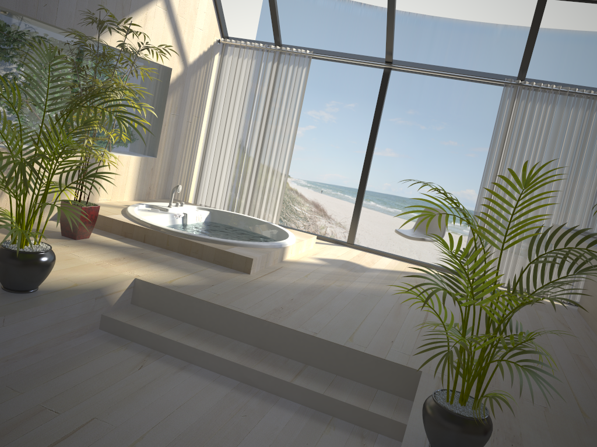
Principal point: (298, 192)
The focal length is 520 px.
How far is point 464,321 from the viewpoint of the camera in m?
1.98

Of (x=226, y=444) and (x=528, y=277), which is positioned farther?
(x=226, y=444)

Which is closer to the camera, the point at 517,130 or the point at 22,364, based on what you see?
the point at 22,364

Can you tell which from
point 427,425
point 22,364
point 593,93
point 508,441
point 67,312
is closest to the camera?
point 427,425

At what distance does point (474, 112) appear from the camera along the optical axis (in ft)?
49.6

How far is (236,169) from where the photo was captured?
244 inches

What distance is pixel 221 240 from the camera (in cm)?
418

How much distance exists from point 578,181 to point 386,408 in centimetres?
357

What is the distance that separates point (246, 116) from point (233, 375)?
12.7ft

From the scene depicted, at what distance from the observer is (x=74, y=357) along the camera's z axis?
267cm

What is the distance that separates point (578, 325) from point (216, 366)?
128 inches

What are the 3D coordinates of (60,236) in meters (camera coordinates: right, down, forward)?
(-1.81, 0.33, 3.92)

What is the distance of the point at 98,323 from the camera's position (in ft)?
9.98

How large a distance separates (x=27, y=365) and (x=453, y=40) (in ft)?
49.3

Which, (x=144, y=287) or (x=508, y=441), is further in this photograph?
(x=144, y=287)

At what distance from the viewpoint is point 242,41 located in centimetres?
614

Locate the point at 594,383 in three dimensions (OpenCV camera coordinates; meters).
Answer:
(1.75, 1.14, 3.06)

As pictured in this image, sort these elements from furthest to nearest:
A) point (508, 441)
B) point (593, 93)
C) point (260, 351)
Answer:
point (593, 93)
point (260, 351)
point (508, 441)

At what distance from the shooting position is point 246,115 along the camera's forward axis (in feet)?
20.1

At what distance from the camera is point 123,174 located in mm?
5130

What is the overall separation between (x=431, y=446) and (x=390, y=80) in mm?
14573

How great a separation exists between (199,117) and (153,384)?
413cm

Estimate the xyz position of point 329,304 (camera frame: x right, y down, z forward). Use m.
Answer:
(0.22, 0.78, 3.56)
